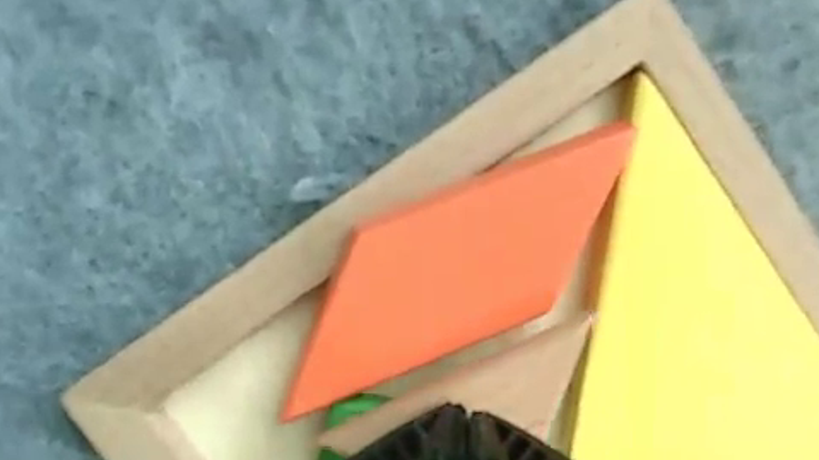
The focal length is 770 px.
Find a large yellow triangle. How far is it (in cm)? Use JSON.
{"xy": [713, 387], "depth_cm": 13.5}
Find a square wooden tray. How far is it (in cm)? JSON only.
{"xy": [178, 412], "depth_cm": 13.5}
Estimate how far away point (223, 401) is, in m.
0.136
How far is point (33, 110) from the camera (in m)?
0.128
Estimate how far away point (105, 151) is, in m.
0.130
